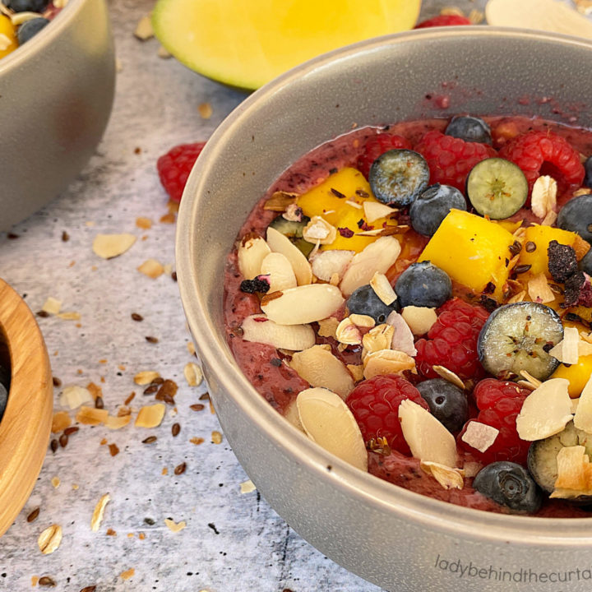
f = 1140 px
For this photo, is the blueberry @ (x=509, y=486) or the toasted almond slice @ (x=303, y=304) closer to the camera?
Pretty sure it's the blueberry.
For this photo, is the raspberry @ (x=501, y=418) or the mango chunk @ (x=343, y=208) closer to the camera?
Pretty sure it's the raspberry.
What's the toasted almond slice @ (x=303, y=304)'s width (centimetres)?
Just about 0.9 centimetres.
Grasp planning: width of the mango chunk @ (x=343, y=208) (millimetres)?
Close to 21 millimetres.
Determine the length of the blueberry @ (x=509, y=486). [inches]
Probably 0.6 inches.
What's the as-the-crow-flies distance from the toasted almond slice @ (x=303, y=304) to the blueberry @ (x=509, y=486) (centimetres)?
Just about 7.0 centimetres.
